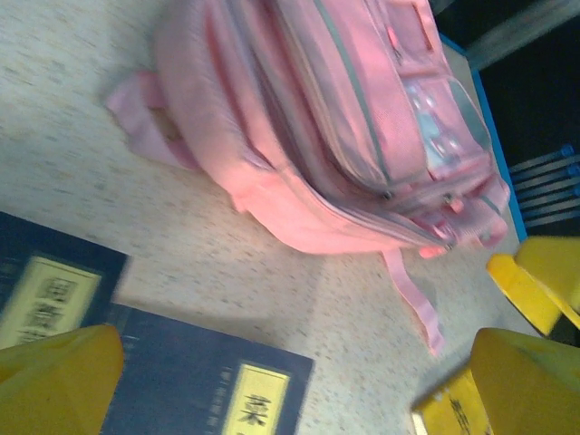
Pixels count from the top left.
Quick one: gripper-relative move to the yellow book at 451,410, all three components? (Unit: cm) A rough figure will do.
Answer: 16 right; 26 down; 16 forward
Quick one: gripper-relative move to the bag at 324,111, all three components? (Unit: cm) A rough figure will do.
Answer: 2 right; 2 up; 21 forward
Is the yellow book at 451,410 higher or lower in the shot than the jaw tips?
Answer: lower
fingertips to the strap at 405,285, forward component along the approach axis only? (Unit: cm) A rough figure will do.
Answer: 24
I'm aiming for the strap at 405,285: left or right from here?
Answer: right
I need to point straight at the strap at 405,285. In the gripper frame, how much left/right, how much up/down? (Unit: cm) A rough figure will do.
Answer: 12 right; 16 down
